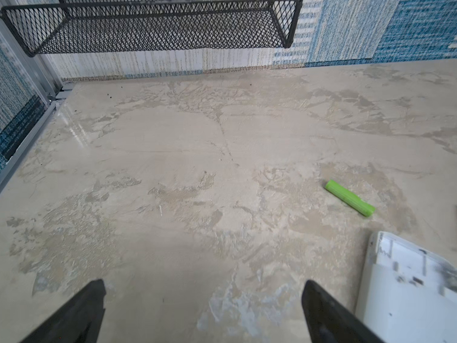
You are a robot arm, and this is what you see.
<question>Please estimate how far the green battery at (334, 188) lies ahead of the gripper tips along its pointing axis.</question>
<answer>~11.1 cm.</answer>
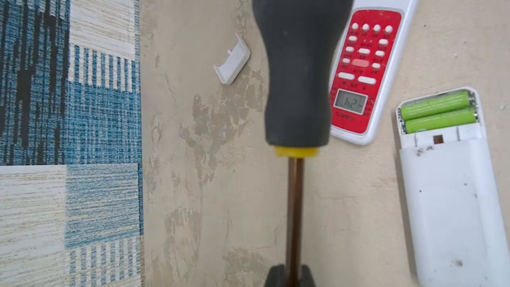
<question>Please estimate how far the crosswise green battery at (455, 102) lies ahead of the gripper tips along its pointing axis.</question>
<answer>~10.1 cm.</answer>
